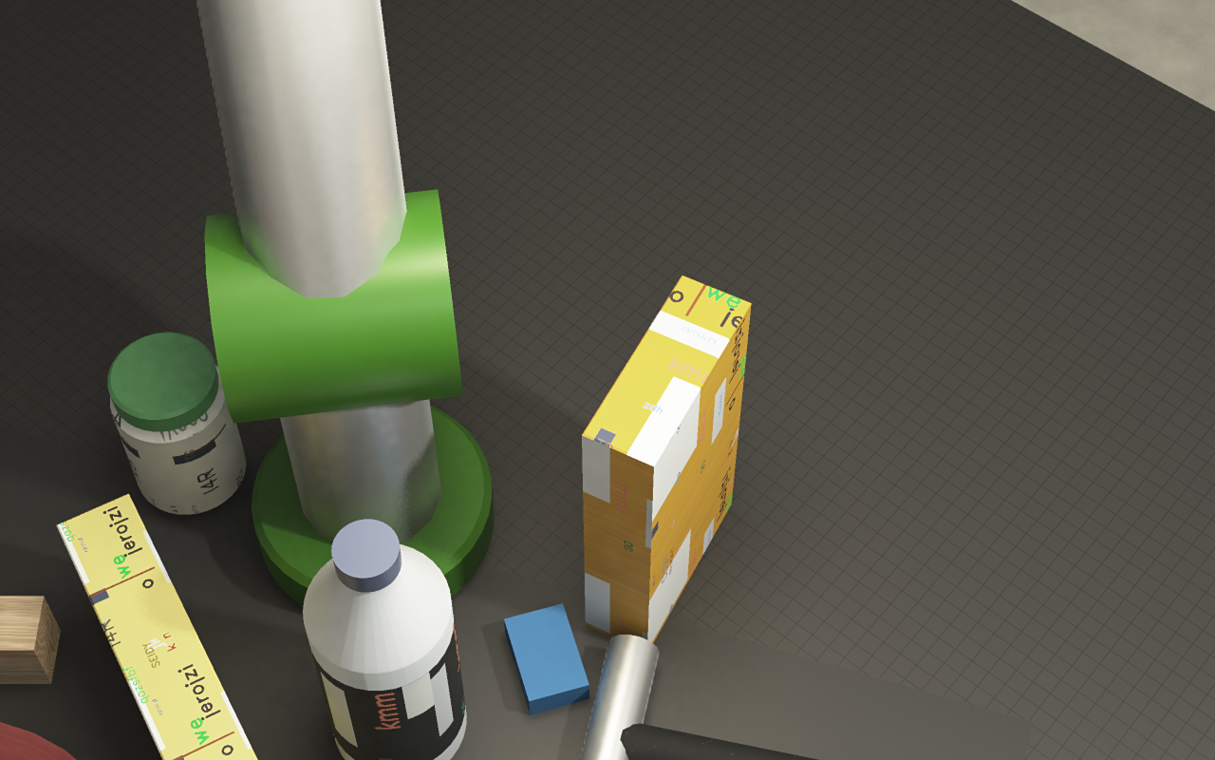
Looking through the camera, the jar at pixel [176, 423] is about 1012 mm away.
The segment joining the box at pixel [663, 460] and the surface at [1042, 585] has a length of 276 mm.
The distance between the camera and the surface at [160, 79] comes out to 1274 mm.
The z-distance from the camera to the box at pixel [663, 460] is 896 mm.
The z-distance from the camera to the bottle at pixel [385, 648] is 889 mm.
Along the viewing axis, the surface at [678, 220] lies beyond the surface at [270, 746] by 199 mm.
